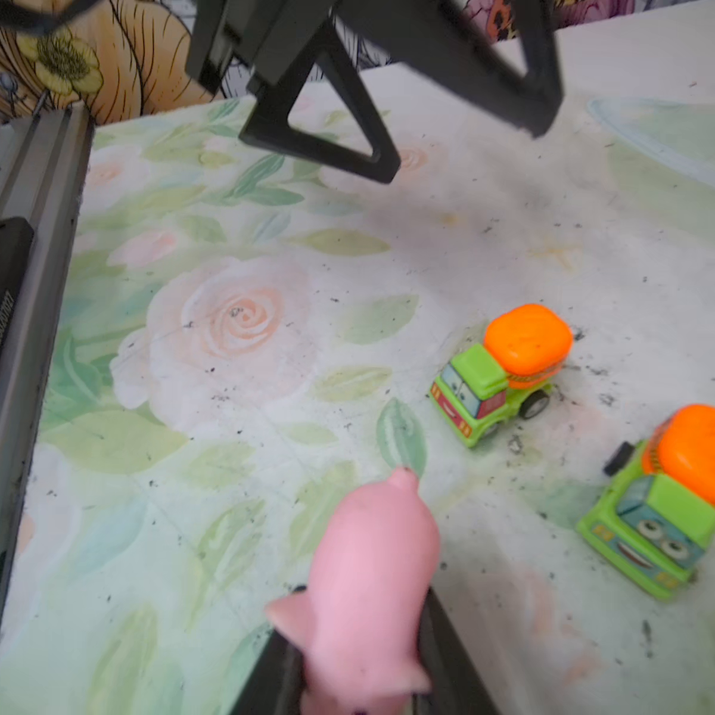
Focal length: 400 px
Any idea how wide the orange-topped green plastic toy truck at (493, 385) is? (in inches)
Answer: 2.1 inches
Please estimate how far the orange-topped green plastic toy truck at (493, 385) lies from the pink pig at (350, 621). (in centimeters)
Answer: 9.0 centimeters
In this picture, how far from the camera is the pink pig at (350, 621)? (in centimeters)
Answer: 7.9 centimeters
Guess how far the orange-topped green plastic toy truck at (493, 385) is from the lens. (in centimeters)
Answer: 14.2 centimeters
